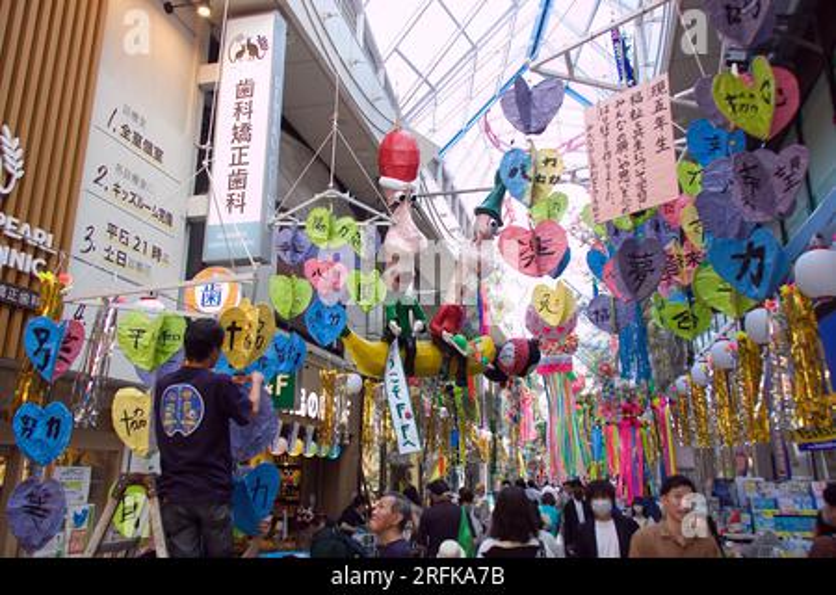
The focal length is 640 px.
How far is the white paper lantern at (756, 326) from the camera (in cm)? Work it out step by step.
Endpoints: (758, 307), (758, 344)
Real span ≈ 35.0 cm
Span in pixels = 344 - 307 = 37 px
Distance from the camera = focal length · real span / span in pixels = 640 · 35.0 / 37 = 605.4 cm
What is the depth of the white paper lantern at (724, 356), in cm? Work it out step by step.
Endpoints: (723, 339), (723, 370)
Real span ≈ 36.3 cm
Span in pixels = 370 - 339 = 31 px
Distance from the camera = focal length · real span / span in pixels = 640 · 36.3 / 31 = 749.4 cm
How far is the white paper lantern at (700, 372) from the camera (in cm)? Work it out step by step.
Endpoints: (700, 361), (700, 386)
Real span ≈ 35.1 cm
Span in pixels = 386 - 361 = 25 px
Distance from the camera = focal length · real span / span in pixels = 640 · 35.1 / 25 = 898.6 cm
